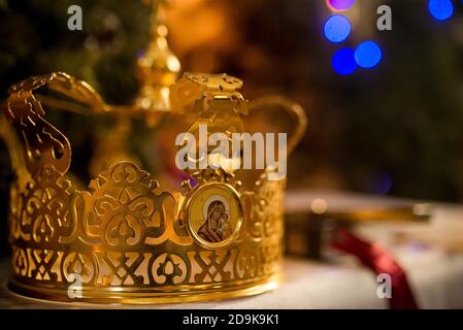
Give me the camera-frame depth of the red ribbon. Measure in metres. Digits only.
0.907

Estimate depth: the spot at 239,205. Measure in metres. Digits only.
0.811

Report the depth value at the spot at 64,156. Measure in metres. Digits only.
0.801

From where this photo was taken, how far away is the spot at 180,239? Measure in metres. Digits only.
0.793

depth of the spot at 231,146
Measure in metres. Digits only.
0.818

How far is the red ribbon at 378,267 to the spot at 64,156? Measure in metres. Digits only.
0.319

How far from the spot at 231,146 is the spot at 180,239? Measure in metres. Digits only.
0.092

